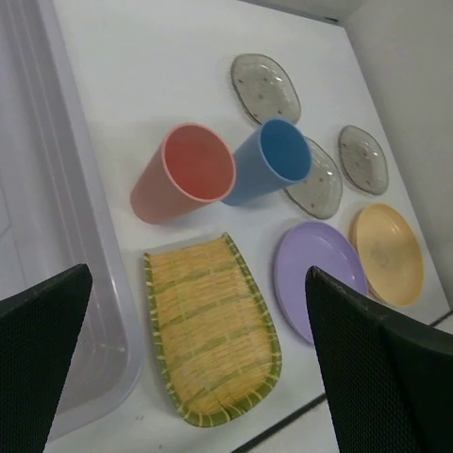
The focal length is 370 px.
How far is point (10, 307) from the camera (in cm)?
9.7
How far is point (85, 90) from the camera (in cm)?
47.2
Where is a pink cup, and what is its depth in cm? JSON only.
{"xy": [187, 172], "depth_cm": 45.6}
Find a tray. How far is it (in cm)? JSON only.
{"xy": [210, 340], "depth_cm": 46.4}
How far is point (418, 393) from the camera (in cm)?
6.6
